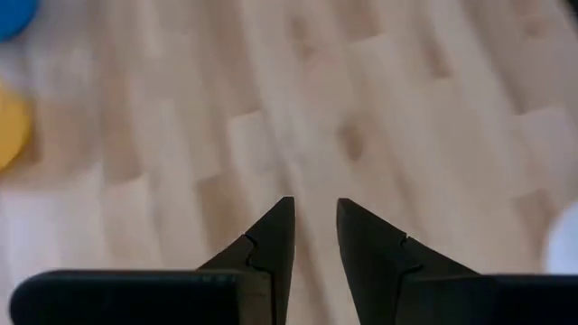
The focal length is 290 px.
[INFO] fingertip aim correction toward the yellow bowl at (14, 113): 26.6cm to the left and 1.0cm up
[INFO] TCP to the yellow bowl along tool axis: 17.0cm
